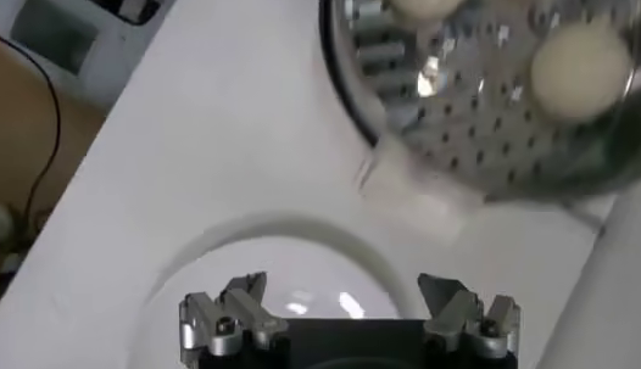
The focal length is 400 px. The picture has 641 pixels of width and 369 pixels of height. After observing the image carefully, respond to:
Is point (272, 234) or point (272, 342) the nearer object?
point (272, 342)

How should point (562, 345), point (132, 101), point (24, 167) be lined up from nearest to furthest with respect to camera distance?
point (132, 101)
point (562, 345)
point (24, 167)

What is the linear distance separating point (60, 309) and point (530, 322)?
1.810ft

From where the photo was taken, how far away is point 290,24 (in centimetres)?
46.5

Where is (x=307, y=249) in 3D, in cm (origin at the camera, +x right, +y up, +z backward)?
(-1.4, -7.1, -43.9)

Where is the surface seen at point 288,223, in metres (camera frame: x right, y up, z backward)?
(-0.037, -0.045, -0.461)

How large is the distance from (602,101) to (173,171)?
1.358 feet

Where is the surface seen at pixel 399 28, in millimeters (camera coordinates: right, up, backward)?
(64, 128, -326)

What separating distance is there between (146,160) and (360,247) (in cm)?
26.1

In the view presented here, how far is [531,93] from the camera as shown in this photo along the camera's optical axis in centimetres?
34.3

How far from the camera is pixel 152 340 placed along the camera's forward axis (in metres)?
0.420

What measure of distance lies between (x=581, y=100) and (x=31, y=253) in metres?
0.548

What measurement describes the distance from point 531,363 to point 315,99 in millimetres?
426

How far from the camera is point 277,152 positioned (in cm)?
46.1

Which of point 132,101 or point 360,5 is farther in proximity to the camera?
point 132,101

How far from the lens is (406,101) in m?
0.328

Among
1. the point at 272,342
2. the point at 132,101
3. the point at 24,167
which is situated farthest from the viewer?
the point at 24,167

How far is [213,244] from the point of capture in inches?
17.72

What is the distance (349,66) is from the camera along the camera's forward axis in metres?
0.310

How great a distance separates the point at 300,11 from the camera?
46.6 centimetres

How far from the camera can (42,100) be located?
110.5 cm

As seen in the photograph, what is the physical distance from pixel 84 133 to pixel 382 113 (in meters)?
1.053
